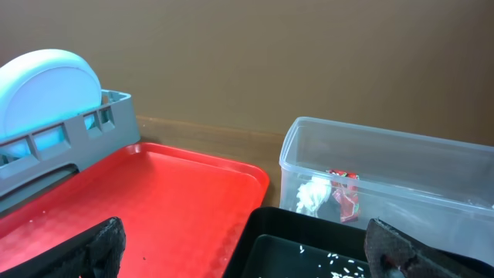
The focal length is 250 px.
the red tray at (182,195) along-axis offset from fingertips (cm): 24.7
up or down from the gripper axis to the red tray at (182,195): down
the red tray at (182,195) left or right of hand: left
